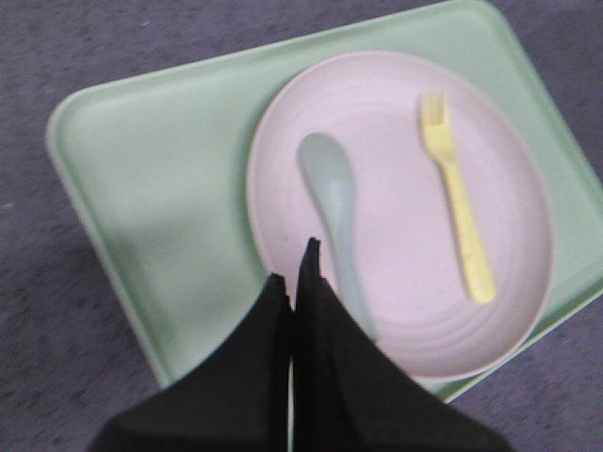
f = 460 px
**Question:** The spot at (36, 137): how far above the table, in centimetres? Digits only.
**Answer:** 0

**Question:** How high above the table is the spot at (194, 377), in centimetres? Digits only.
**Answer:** 21

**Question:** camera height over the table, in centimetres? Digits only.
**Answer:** 28

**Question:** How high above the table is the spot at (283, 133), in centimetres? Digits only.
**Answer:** 2

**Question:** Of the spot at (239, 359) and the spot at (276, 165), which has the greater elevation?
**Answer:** spot at (239, 359)

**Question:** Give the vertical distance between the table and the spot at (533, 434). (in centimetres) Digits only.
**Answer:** 0

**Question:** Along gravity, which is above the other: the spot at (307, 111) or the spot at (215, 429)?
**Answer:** spot at (215, 429)

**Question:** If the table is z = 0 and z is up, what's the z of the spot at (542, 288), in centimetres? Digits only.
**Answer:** 3

